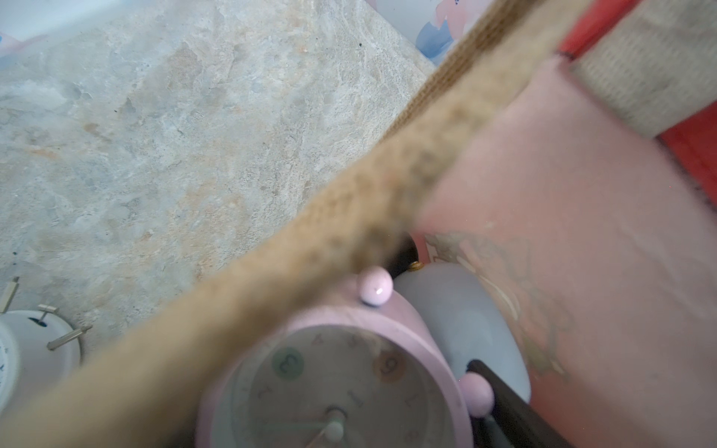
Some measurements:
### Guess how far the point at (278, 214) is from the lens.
about 256 millimetres

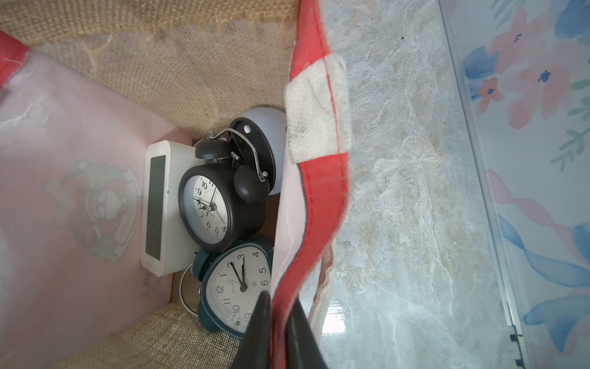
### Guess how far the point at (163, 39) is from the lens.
about 127 millimetres

